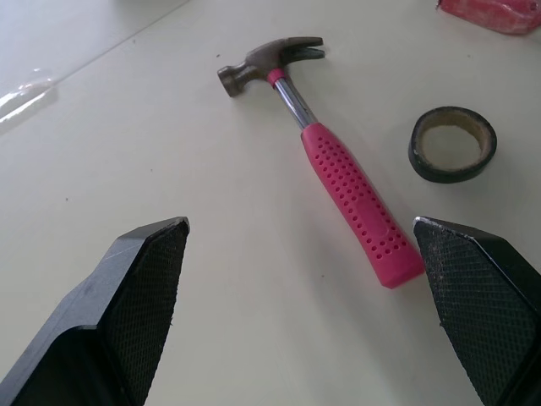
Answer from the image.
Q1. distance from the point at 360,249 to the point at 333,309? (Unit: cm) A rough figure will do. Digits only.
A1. 3

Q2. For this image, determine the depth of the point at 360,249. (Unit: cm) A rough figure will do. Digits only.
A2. 17

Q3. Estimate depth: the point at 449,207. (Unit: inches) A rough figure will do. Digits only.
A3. 7

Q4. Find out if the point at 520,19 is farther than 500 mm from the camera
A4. No.

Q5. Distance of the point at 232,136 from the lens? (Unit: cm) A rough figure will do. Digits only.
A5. 22

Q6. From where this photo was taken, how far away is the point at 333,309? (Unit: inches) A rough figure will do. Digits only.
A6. 6

